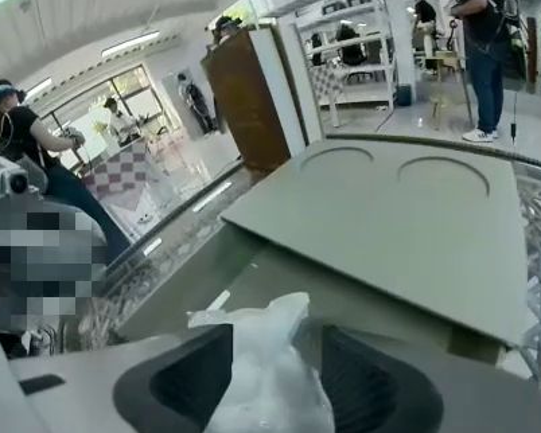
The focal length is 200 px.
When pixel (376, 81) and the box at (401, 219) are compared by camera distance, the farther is pixel (376, 81).
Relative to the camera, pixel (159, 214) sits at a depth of 213.0 centimetres.
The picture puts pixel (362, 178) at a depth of 17.7 centimetres.
